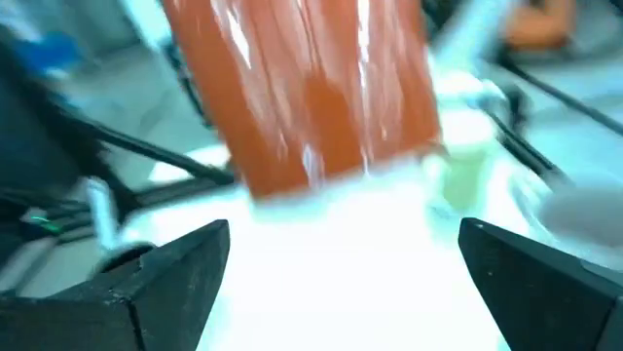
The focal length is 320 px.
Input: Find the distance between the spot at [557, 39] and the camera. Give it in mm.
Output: Looks like 2349 mm.
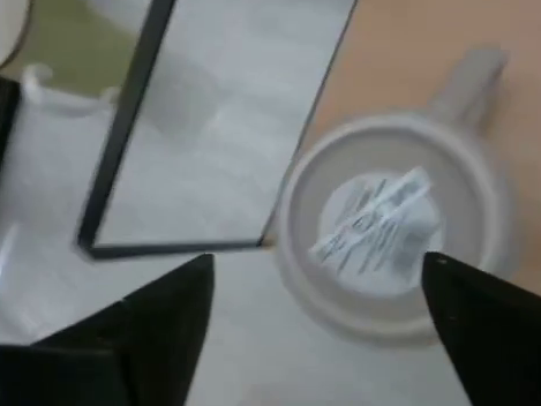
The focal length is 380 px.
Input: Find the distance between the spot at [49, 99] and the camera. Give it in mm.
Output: Looks like 312 mm.
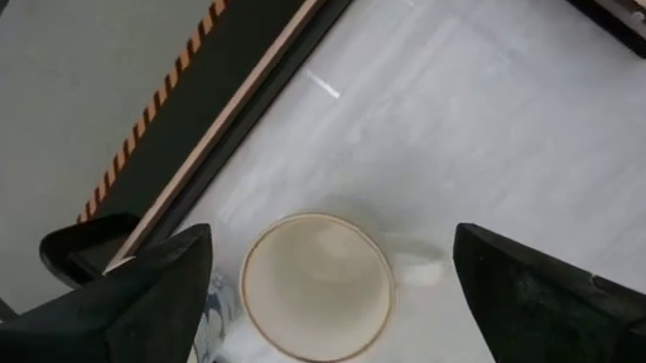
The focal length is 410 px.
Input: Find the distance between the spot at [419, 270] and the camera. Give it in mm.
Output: Looks like 251 mm.
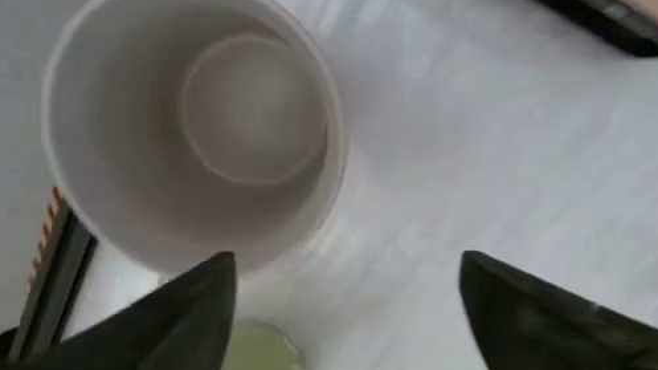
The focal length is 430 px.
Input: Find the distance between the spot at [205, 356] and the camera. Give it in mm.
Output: Looks like 79 mm.
